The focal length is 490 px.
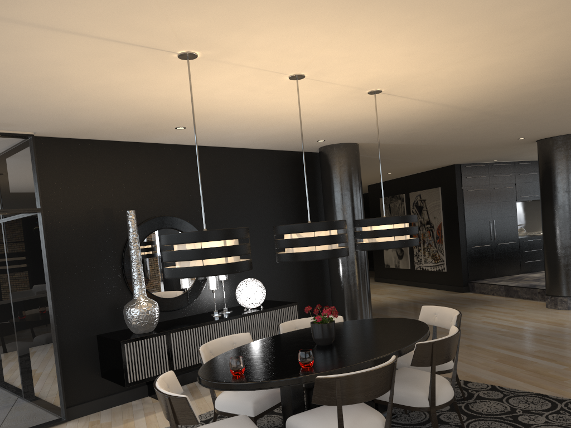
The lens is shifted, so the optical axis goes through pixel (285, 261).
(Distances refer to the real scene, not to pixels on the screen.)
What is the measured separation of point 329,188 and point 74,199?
10.6 feet

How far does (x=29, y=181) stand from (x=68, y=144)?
21.3 inches

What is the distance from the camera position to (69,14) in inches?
91.2

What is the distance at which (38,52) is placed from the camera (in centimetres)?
272

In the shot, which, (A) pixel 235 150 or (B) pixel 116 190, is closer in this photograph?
(B) pixel 116 190

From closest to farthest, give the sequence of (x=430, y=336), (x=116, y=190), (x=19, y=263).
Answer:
(x=19, y=263) → (x=116, y=190) → (x=430, y=336)

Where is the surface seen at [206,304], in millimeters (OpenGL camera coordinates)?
(-934, -508, -5830)

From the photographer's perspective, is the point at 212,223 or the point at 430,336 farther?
the point at 430,336

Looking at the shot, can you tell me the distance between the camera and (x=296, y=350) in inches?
140

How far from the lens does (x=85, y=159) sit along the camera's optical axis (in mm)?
4913

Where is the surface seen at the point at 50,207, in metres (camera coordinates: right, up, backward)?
(-2.24, 0.51, -4.69)

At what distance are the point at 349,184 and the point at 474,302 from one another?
4200mm

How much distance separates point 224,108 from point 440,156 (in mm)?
5763

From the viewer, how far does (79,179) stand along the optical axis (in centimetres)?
487

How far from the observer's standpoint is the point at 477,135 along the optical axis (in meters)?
6.92

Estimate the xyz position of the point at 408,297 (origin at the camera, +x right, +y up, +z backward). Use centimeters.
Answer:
(262, -78, -1050)

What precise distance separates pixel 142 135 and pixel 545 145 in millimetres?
6251

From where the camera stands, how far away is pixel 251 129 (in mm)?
5164

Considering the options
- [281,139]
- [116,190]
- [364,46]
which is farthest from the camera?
[281,139]

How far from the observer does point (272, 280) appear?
652 centimetres

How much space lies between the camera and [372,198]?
13661 millimetres

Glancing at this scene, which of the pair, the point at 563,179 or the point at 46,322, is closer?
the point at 46,322

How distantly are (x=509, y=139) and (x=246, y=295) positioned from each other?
487 cm
